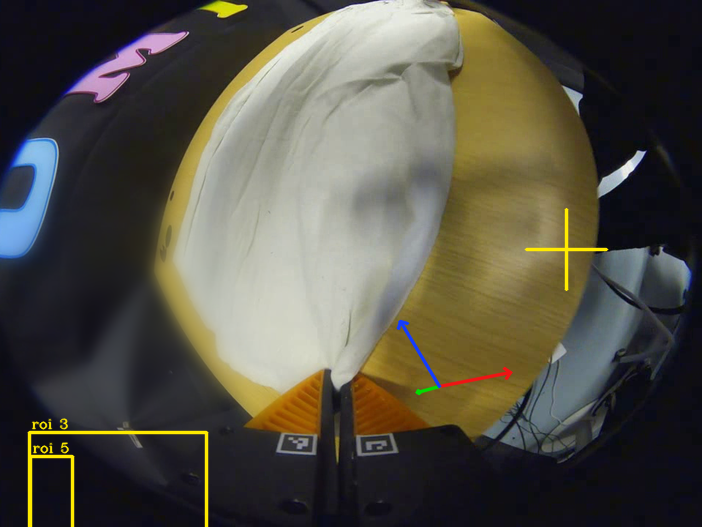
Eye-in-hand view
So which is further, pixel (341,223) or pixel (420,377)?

Pixel (341,223)

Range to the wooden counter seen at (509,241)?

Approx. 8.9 cm

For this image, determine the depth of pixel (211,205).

Approx. 22.4 cm

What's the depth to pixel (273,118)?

Approx. 18.0 cm

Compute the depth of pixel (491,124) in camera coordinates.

Approx. 8.8 cm

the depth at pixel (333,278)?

Approx. 13.7 cm

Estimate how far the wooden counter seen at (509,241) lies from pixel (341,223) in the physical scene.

Approx. 9.1 cm

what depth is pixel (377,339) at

Approx. 12.3 cm

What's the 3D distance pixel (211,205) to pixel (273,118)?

Approx. 12.9 cm

